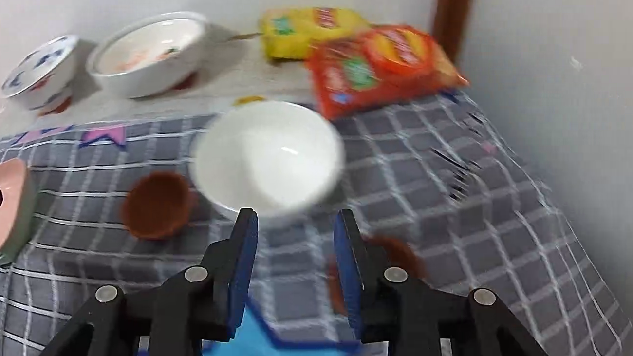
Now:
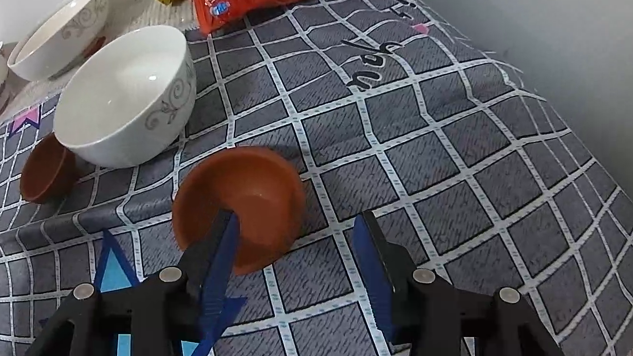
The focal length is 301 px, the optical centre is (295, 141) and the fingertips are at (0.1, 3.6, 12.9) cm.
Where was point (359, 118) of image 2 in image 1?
[450, 220]
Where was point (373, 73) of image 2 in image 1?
[461, 189]
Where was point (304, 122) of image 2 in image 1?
[418, 221]
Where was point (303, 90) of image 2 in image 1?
[412, 192]
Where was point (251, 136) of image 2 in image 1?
[382, 226]
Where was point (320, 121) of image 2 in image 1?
[427, 221]
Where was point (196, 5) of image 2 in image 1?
[314, 83]
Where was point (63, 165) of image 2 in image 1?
[189, 212]
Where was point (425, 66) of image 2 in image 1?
[493, 185]
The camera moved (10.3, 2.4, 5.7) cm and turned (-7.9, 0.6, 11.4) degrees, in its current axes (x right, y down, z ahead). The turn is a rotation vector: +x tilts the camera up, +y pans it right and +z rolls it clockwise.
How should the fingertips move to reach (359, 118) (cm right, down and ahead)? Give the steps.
Same point in image 1: (450, 220)
Lens distortion: too large to triangulate
Depth ≈ 18.8 cm
Right of the camera = (x - centre x) × depth / focal length = (359 - 295) × 18.8 / 301 = 4.0 cm
Down from the camera = (y - centre y) × depth / focal length = (118 - 141) × 18.8 / 301 = -1.4 cm
From the fingertips = (right, down, depth) - fingertips = (4.0, -1.4, 18.8) - (0.1, 3.6, 12.9) = (3.9, -5.0, 5.9) cm
Between the fingers? no
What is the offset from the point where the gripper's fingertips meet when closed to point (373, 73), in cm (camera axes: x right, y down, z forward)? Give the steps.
Same point in image 1: (461, 189)
Lens distortion: too large to triangulate
Depth ≈ 19.7 cm
Right of the camera ≈ 5.3 cm
Down from the camera ≈ -4.6 cm
From the fingertips = (right, down, depth) - fingertips = (5.3, -4.6, 19.7) - (0.1, 3.6, 12.9) = (5.2, -8.2, 6.8) cm
Between the fingers? no
